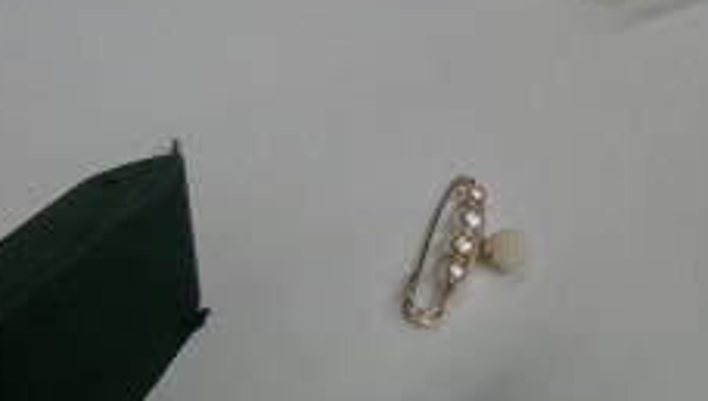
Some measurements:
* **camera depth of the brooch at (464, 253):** 19 cm
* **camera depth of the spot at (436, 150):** 22 cm
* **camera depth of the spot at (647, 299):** 20 cm
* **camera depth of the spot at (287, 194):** 20 cm
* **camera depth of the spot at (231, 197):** 19 cm
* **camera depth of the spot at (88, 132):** 19 cm
